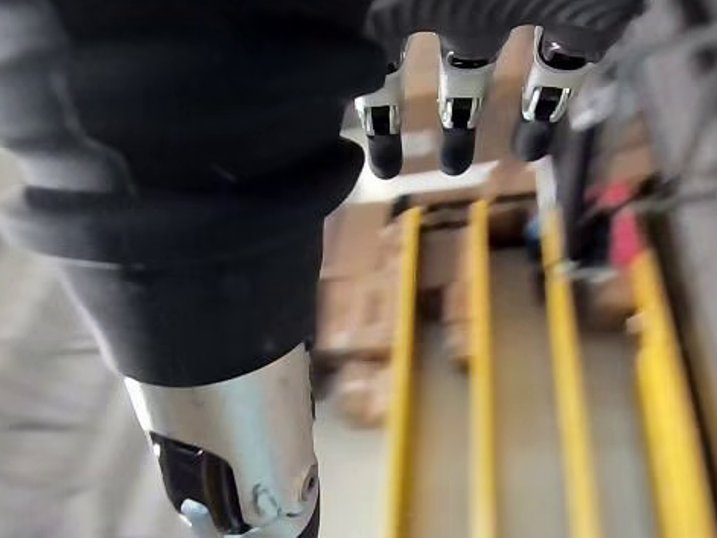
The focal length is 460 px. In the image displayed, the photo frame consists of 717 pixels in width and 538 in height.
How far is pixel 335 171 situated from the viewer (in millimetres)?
67

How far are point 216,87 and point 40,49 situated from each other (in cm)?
1.6

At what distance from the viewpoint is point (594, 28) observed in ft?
0.254

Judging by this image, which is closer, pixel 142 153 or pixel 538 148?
pixel 142 153

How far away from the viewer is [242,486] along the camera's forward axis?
98 millimetres

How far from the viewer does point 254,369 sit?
0.081 metres

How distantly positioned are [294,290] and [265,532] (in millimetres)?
64

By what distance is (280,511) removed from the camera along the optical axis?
104 mm

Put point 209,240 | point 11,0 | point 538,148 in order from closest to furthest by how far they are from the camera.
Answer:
point 11,0 → point 209,240 → point 538,148

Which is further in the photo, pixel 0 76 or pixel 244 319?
pixel 244 319

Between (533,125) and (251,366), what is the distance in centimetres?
12.5

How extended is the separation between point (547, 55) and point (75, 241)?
132mm

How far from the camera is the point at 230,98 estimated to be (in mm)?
53

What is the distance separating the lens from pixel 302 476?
0.102 metres

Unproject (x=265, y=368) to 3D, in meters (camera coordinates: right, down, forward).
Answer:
(-0.016, 0.017, 0.082)

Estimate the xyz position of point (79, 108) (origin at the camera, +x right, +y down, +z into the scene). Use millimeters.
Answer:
(-30, -17, 52)

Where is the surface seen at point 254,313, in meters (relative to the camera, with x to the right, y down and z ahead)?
(-0.016, 0.007, 0.075)

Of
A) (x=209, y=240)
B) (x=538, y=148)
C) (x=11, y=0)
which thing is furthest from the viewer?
(x=538, y=148)

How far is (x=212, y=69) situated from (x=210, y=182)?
14mm

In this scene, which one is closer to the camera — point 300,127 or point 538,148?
point 300,127

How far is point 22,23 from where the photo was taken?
0.043 m

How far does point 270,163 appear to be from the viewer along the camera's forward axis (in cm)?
6.1
